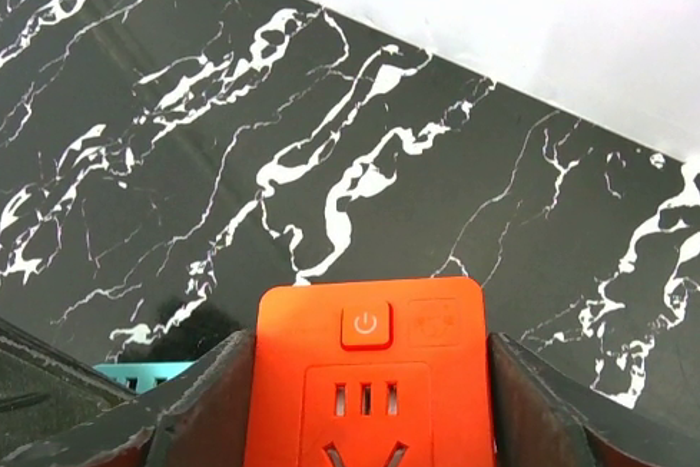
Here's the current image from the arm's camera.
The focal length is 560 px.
The separation between the fingertips and the orange cube adapter measures 2.8 centimeters.
